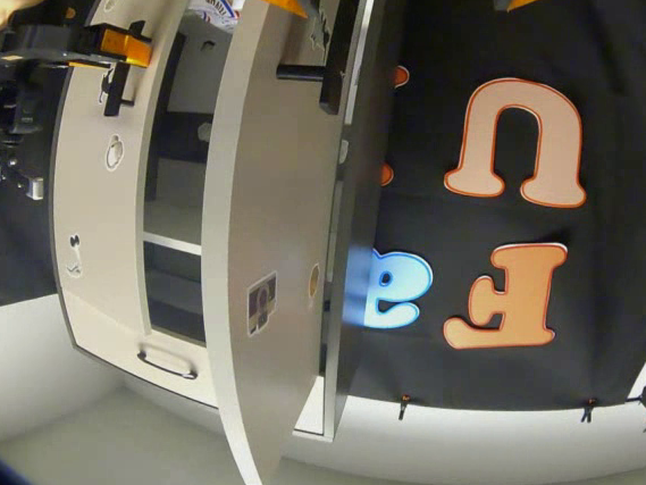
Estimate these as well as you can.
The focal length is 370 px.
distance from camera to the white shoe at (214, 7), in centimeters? 43.3 centimetres
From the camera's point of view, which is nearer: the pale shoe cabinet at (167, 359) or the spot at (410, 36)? The pale shoe cabinet at (167, 359)
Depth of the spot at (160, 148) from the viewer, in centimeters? 76.8 centimetres
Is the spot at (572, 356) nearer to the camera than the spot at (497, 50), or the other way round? The spot at (497, 50)
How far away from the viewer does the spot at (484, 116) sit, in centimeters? 68.6 centimetres
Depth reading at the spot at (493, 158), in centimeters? 69.6 centimetres
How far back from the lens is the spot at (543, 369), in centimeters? 78.2 centimetres
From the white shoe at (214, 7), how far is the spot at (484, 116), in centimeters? 60.1 centimetres
